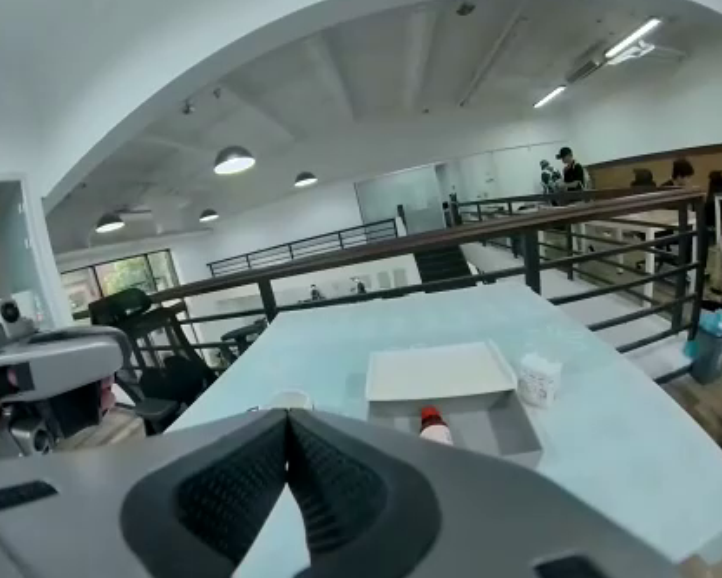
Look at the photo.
**Is the bottle seen at 434,426 nearer than 6 inches to the camera or not?**
No.

**What depth does the camera see the box seen at 509,431 at? Use inches.**
Approximately 15 inches.

**At what distance from the camera does pixel 377,374 appear? Use inches.**
Approximately 20 inches.

**Tell me the distance from the viewpoint to pixel 75,224. Use inches.**
Approximately 113 inches.

**Which of pixel 151,214 and pixel 311,269 is the camera farther from?**
Pixel 151,214.

**How much distance separates the camera from pixel 207,433? Use inches.**
Approximately 3 inches.

**How much farther from the viewer is pixel 396,198 than pixel 193,486? Use inches.**
Approximately 265 inches.

